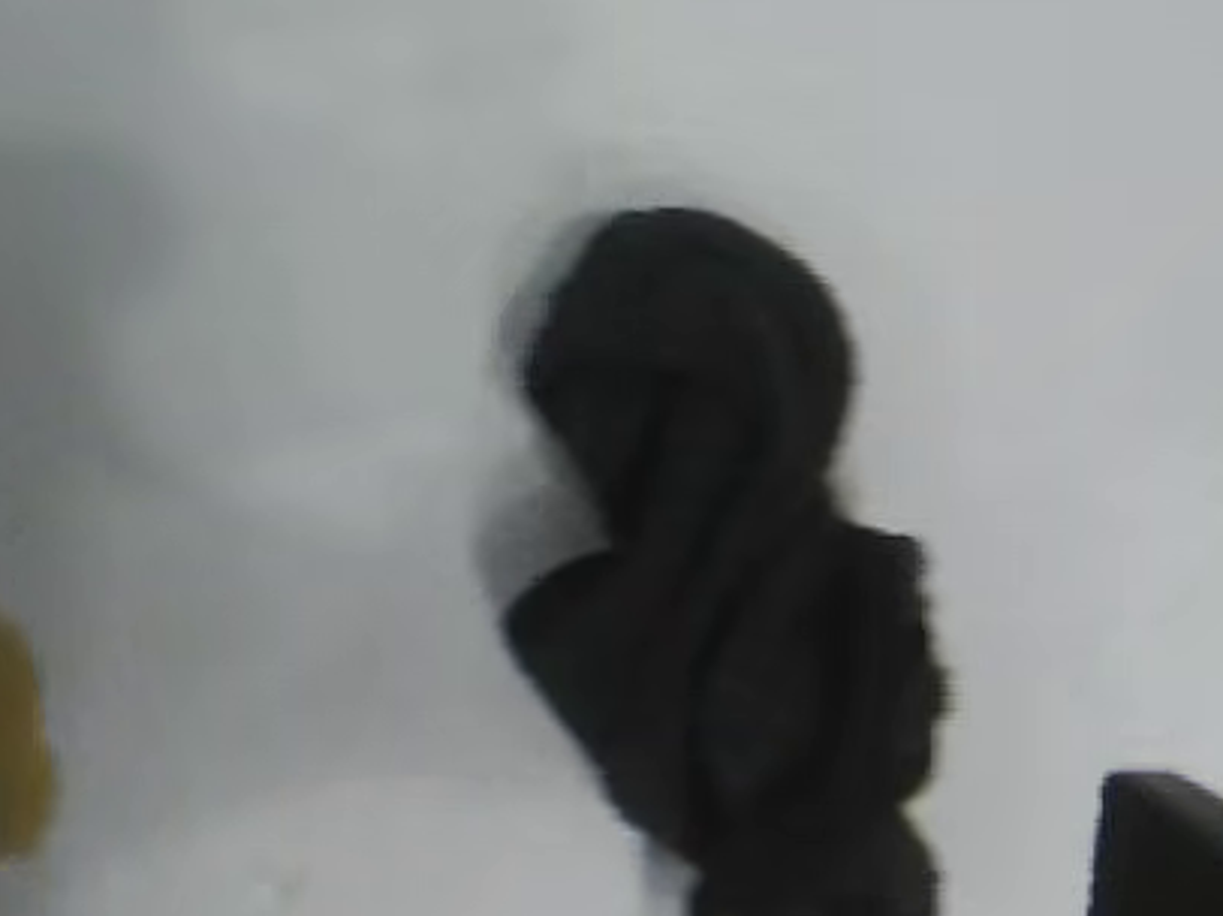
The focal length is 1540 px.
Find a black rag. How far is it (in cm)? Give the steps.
Pixel: (736, 661)
Edge pixels: (507, 635), (919, 560)
Size in pixels = √((919 − 507)² + (635 − 560)²) = 419 px
Physical size ≈ 6.9 cm
Distance from the camera = focal length × physical size / size in pixels = 1540 × 6.9 / 419 = 25.4 cm
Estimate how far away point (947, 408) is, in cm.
26.9
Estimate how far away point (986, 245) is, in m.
0.27
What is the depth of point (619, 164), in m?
0.28
